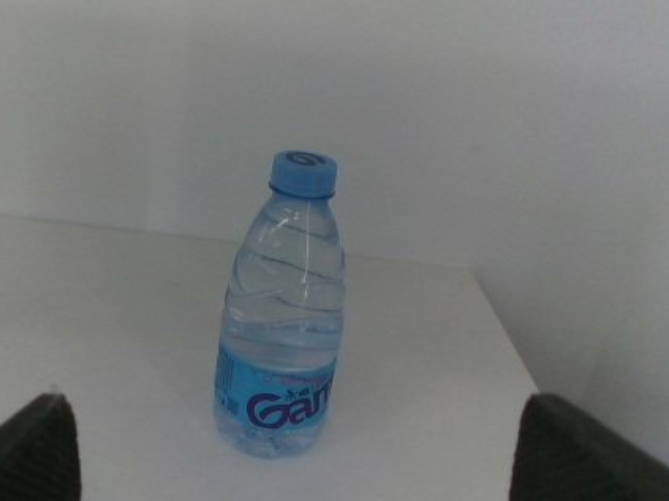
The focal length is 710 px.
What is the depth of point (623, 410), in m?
0.634
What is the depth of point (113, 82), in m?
0.588
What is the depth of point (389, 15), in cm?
56.1
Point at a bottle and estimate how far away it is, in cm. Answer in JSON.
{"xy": [282, 318], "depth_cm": 35.4}
